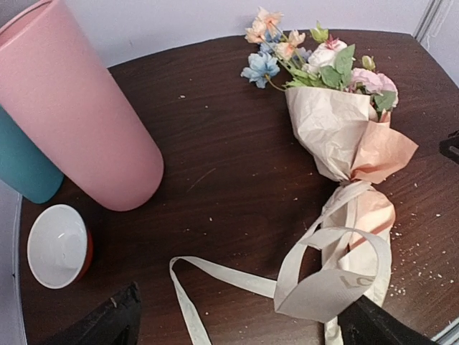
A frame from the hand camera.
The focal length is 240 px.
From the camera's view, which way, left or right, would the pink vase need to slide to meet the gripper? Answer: Right.
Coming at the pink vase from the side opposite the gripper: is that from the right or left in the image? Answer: Left.
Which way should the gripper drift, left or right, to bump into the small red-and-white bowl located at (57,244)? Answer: Left.
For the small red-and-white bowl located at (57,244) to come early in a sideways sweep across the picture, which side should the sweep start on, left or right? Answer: Left.
